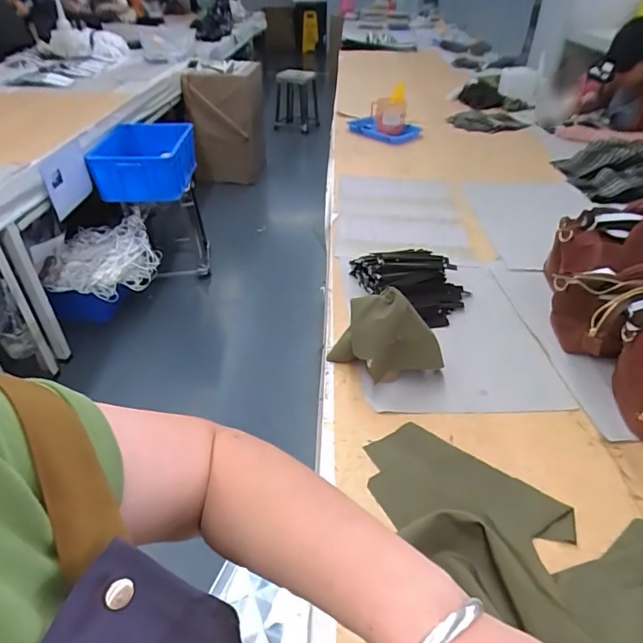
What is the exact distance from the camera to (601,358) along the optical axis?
0.863 meters

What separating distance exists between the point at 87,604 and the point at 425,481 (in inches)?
21.86

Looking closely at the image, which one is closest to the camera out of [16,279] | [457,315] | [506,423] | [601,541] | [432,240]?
[601,541]

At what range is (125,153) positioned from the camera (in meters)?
1.799

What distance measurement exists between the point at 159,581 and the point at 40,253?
1.778 meters

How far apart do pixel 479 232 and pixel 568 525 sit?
2.701 ft

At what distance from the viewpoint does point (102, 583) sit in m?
0.204

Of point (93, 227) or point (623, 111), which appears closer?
point (623, 111)

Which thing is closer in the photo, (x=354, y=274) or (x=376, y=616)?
(x=376, y=616)

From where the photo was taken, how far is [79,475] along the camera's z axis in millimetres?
221

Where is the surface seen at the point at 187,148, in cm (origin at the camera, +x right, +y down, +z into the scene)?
(-57.9, -74.7, 201.8)

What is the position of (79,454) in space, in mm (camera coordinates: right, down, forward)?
(-118, 65, 227)

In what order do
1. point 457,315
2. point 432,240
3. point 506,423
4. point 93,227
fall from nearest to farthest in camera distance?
1. point 506,423
2. point 457,315
3. point 432,240
4. point 93,227

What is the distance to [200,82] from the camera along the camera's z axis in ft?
8.184

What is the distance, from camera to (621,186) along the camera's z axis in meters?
1.356

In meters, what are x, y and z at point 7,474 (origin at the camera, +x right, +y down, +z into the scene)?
(-0.130, 0.064, 0.193)

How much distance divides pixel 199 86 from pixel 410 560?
2725mm

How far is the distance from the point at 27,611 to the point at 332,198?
4.268 feet

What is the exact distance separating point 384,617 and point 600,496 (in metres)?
0.579

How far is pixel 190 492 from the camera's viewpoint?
307mm

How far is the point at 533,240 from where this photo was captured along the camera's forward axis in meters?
1.400

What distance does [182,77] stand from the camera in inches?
99.29
